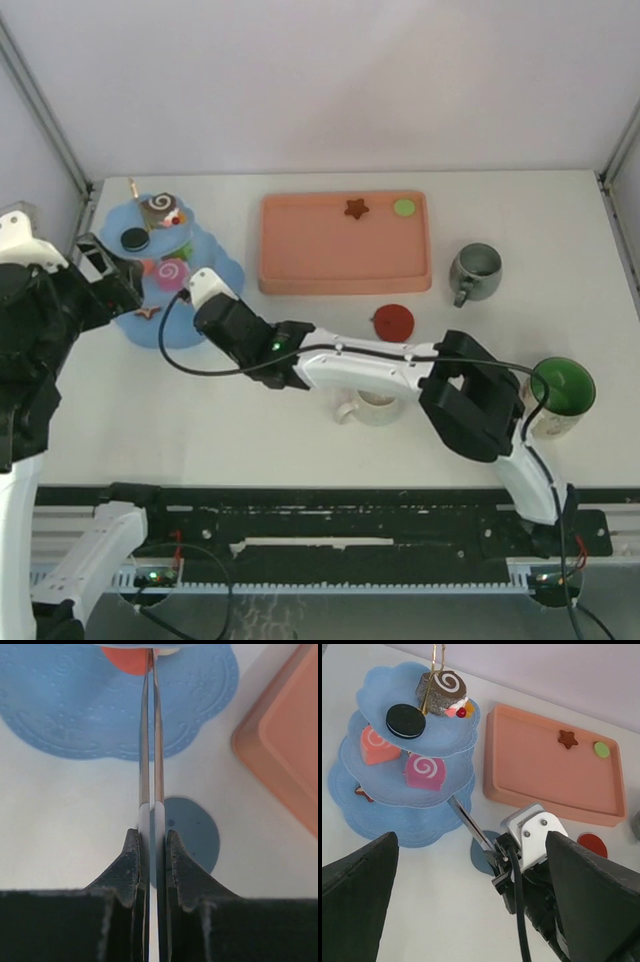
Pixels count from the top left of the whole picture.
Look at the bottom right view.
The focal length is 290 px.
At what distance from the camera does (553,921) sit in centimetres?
27.8

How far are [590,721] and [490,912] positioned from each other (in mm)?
582

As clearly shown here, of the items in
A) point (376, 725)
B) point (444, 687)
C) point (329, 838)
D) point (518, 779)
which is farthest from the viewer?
point (518, 779)

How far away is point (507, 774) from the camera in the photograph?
606 mm

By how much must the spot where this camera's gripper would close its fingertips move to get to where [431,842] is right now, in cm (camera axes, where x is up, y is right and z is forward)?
(-5.0, -8.1, 34.5)

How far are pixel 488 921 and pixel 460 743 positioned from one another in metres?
0.314

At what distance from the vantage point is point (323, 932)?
0.243 ft

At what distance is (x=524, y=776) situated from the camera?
0.620 m

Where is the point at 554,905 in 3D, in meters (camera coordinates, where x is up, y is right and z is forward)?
(-0.102, 0.073, 0.283)

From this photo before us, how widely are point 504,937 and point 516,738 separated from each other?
413 millimetres

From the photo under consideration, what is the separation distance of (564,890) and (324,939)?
0.089 meters

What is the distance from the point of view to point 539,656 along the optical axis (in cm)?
64.5

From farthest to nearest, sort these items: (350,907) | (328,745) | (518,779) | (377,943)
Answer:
(518,779) → (328,745) → (377,943) → (350,907)

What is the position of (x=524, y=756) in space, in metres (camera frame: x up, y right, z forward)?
(0.105, 0.099, 0.642)

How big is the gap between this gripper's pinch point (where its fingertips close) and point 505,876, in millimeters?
169

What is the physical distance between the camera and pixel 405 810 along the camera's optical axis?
0.515m

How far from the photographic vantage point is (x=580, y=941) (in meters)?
0.103

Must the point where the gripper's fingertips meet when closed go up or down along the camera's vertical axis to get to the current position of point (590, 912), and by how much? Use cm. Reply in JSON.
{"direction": "down", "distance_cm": 1.8}

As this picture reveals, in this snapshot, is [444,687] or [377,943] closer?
[377,943]

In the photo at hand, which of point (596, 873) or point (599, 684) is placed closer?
point (596, 873)

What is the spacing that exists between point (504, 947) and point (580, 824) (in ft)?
1.027

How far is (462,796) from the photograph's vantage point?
1.817 ft

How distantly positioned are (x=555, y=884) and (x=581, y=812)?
1.672ft

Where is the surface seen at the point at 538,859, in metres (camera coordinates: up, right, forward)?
(-0.054, 0.055, 0.273)

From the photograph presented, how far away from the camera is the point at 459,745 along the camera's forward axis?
0.360 meters

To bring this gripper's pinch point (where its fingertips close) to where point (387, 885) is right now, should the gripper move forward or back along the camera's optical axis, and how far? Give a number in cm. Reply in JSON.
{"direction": "back", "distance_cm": 2.1}
